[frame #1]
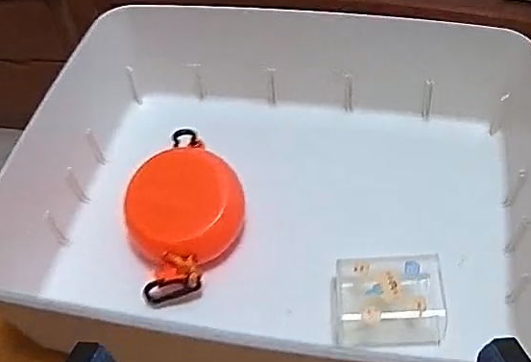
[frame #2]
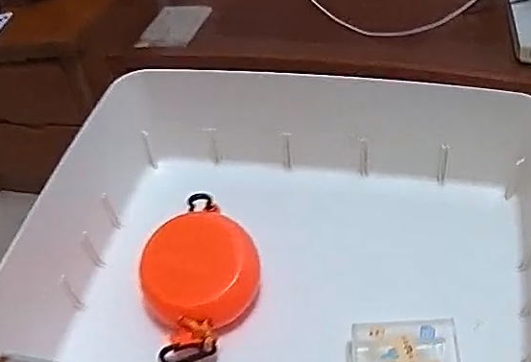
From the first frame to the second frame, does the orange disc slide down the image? yes
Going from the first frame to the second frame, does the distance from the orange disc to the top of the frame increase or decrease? increase
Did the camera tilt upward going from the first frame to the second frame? yes
